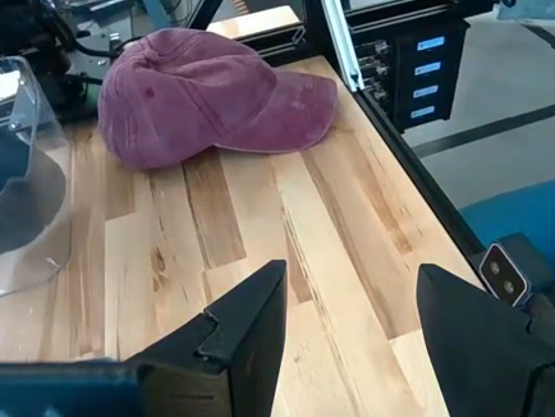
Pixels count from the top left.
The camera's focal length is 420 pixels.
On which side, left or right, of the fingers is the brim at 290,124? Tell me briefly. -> With respect to the fingers, the brim at 290,124 is located on the left.
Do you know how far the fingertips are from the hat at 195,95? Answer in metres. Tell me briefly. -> The gap between the jaw tips and the hat at 195,95 is about 0.381 m.
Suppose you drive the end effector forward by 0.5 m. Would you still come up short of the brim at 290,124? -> no
